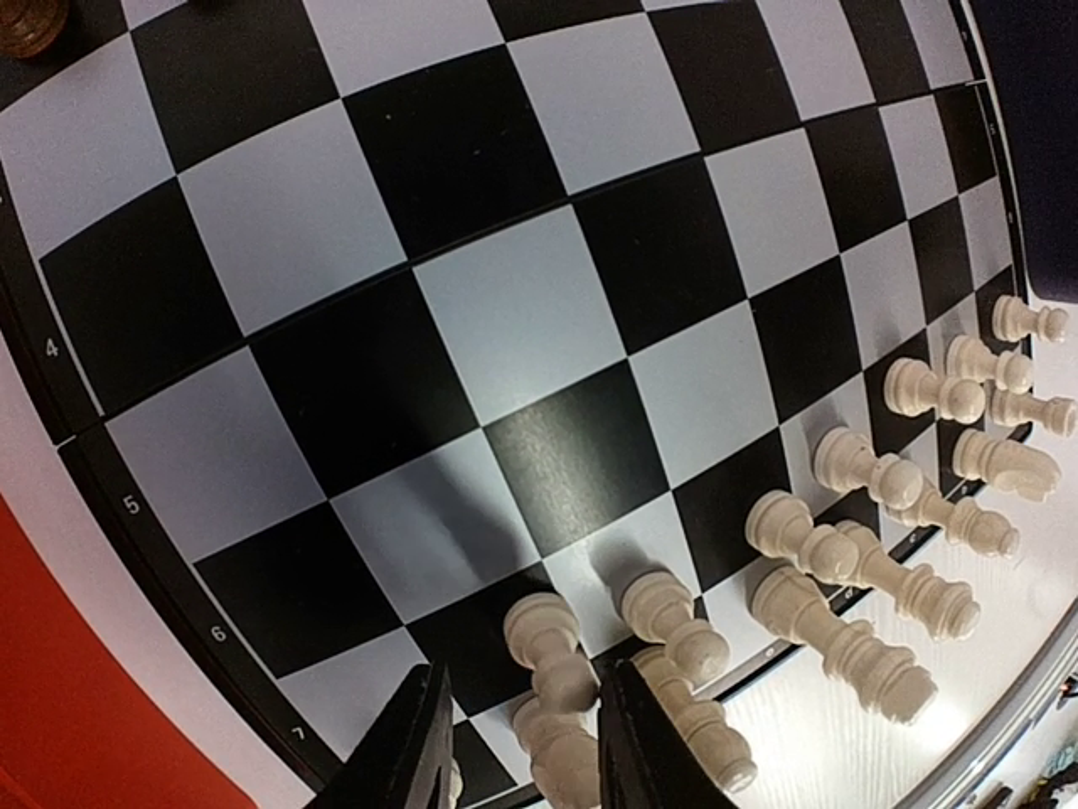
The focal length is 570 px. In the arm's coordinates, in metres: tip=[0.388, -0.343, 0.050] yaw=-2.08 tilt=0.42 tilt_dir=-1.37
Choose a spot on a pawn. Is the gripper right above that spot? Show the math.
Pawn: pixel (657, 602)
Spot straight below the gripper: (486, 626)
Gap right in the image ~ 0.036 m
Gap up in the image ~ 0.004 m
Image right, in the arm's axes = (cos(yaw), sin(yaw)) = (cos(-2.08), sin(-2.08)) = (-0.487, -0.873)
Image up, in the arm's axes = (-sin(yaw), cos(yaw)) = (0.873, -0.487)
Move = gap right * image right + gap up * image up = 0.036 * (-0.487, -0.873) + 0.004 * (0.873, -0.487) = (-0.014, -0.033) m
Goal = tip + move = (0.388, -0.343) + (-0.014, -0.033) = (0.374, -0.376) m
Distance to move = sqrt((-0.014)**2 + (-0.033)**2) = 0.036 m
Lined up (within 0.02 m)? 0.036 >= 0.02, so no
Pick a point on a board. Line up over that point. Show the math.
Board: pixel (421, 316)
Spot straight below the gripper: (486, 626)
Gap right in the image ~ -0.011 m
Gap up in the image ~ 0.064 m
Image right, in the arm's axes = (cos(yaw), sin(yaw)) = (cos(-2.08), sin(-2.08)) = (-0.487, -0.873)
Image up, in the arm's axes = (-sin(yaw), cos(yaw)) = (0.873, -0.487)
Move = gap right * image right + gap up * image up = -0.011 * (-0.487, -0.873) + 0.064 * (0.873, -0.487) = (0.061, -0.022) m
Goal = tip + move = (0.388, -0.343) + (0.061, -0.022) = (0.449, -0.365) m
Distance to move = sqrt(0.061**2 + (-0.022)**2) = 0.065 m
Lined up to begin with (within 0.02 m)? 0.065 >= 0.02, so no
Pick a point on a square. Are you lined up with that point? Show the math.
Square: pixel (600, 85)
Spot straight below the gripper: (486, 626)
Gap right in the image ~ 0.023 m
Gap up in the image ~ 0.109 m
Image right, in the arm's axes = (cos(yaw), sin(yaw)) = (cos(-2.08), sin(-2.08)) = (-0.487, -0.873)
Image up, in the arm's axes = (-sin(yaw), cos(yaw)) = (0.873, -0.487)
Move = gap right * image right + gap up * image up = 0.023 * (-0.487, -0.873) + 0.109 * (0.873, -0.487) = (0.084, -0.073) m
Goal = tip + move = (0.388, -0.343) + (0.084, -0.073) = (0.472, -0.416) m
Distance to move = sqrt(0.084**2 + (-0.073)**2) = 0.111 m
Lined up (within 0.02 m)? 0.111 >= 0.02, so no
